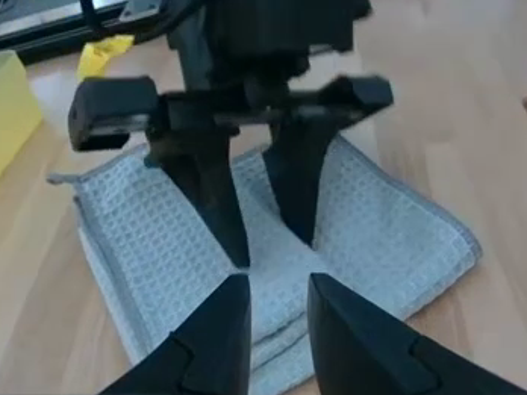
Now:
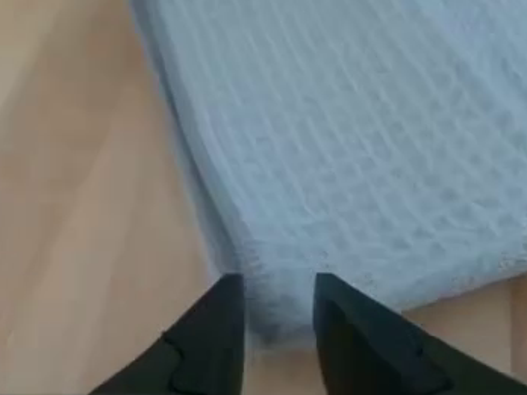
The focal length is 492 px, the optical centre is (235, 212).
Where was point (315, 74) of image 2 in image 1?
[191, 270]
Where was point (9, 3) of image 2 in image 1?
[8, 265]
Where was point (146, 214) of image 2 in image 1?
[100, 385]
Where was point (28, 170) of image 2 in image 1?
[27, 375]
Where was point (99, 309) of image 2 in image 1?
out of view
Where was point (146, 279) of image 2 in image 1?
out of view
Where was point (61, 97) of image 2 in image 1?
[44, 321]
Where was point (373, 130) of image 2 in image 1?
hidden
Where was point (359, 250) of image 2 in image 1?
hidden
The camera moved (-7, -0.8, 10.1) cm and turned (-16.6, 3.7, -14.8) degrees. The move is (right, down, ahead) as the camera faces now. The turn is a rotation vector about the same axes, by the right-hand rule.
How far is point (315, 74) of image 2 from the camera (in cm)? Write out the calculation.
In image 1: (191, 270)
Lens distortion: small
With the camera's turn undone = (191, 270) rotated by (16.6, -3.7, 14.8) degrees = (163, 110)
Shift in x = 163 − 315 = -152 px
Pixels from centre = 163 − 235 = -72 px
Depth = (focal length × move right − pixels from centre × move ahead) / shift = (492 × (-7) − (-72) × 10.1) / (-152) = (-3444 − (-727.2)) / (-152) = -2716.8 / (-152) = 17.9 cm
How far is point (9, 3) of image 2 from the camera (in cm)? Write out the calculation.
In image 1: (8, 265)
Lens distortion: small
With the camera's turn undone = (8, 265) rotated by (16.6, -3.7, 14.8) degrees = (-26, 54)
Shift in y = 54 − 3 = 51 px
Pixels from centre = 54 − 212 = -158 px
Depth = (focal length × move down − pixels from centre × move ahead) / shift = (492 × (-0.8) − (-158) × 10.1) / 51 = (-393.6 − (-1595.8)) / 51 = 1202.2 / 51 = 23.6 cm
